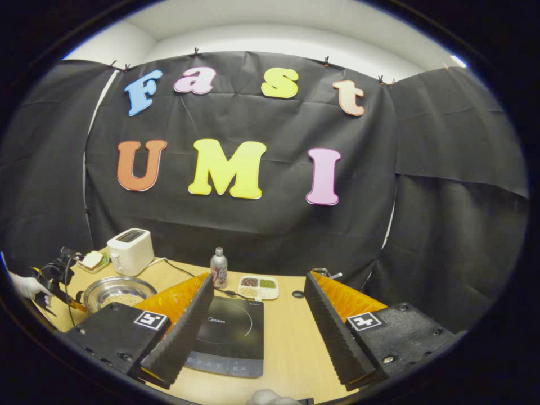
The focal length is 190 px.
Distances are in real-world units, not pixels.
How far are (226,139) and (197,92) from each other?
37.9 centimetres

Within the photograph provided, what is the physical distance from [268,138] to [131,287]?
35.40 inches

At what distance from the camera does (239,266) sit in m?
0.846

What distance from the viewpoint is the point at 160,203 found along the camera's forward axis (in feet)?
2.563

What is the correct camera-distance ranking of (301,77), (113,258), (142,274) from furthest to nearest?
(301,77) > (142,274) > (113,258)

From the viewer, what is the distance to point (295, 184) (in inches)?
31.73

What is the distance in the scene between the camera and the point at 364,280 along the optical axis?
0.875 meters

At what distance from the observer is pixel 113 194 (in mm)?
746

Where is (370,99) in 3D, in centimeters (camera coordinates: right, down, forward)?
(59.3, -67.2, 75.3)

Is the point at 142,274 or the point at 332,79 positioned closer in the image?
the point at 142,274

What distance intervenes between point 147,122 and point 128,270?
0.843 m

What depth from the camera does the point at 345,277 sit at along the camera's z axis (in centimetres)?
86.8

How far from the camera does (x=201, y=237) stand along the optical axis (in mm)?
816

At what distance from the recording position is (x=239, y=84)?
744mm

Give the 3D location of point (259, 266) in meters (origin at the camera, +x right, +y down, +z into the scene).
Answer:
(-0.051, 0.359, 0.850)

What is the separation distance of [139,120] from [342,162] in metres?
1.117

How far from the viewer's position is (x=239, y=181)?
79.8 centimetres

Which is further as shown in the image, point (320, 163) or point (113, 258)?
point (320, 163)

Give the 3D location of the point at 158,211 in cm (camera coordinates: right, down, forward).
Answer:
(-55.2, 5.0, 78.5)

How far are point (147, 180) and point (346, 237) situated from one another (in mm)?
1051

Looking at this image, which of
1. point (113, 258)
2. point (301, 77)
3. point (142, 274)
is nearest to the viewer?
point (113, 258)

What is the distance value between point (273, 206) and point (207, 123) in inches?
21.83

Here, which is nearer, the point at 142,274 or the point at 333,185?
the point at 142,274
